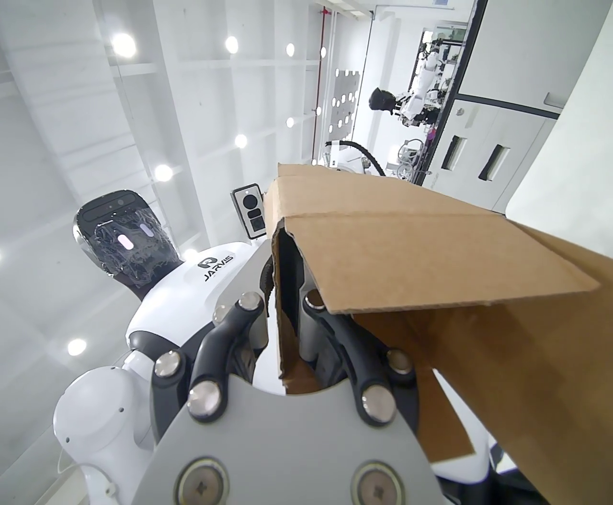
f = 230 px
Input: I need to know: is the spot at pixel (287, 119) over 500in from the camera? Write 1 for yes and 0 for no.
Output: 0
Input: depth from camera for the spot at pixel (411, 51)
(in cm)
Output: about 501.3cm
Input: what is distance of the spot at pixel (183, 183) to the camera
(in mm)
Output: about 3328mm
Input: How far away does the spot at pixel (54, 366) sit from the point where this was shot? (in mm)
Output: about 2447mm
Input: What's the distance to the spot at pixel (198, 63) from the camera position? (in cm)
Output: about 304.1cm
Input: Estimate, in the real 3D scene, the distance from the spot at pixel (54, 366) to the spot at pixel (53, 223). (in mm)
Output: about 1670mm
